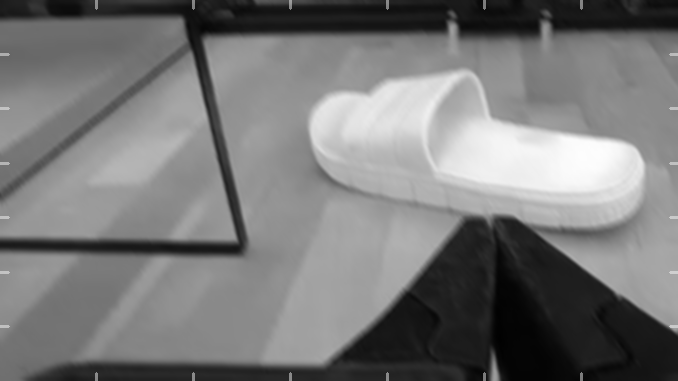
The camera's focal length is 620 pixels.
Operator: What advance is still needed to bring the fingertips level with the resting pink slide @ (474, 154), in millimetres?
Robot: 293 millimetres
